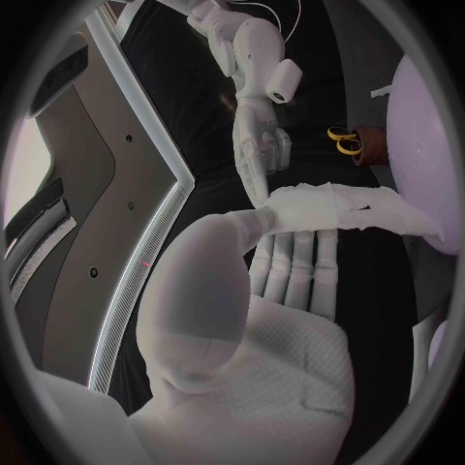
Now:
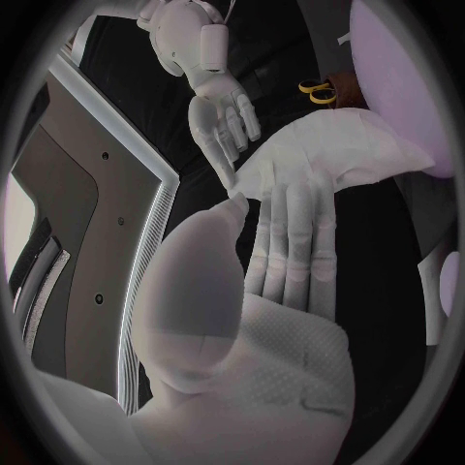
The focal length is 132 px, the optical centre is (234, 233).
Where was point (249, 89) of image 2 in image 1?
[279, 117]
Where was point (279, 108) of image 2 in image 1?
[302, 143]
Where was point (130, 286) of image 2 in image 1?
[127, 269]
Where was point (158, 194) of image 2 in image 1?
[172, 191]
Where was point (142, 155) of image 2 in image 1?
[164, 149]
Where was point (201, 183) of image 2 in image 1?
[215, 194]
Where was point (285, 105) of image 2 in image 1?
[308, 141]
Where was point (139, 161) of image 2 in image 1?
[160, 154]
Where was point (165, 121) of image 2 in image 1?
[192, 124]
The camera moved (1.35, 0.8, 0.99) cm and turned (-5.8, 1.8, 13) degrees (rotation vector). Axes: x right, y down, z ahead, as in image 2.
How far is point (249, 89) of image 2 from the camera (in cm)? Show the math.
Same point in image 1: (279, 117)
Lens distortion: too large to triangulate
Depth ≈ 85.4 cm
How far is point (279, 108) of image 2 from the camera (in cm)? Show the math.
Same point in image 1: (302, 143)
Lens distortion: too large to triangulate
Depth ≈ 87.3 cm
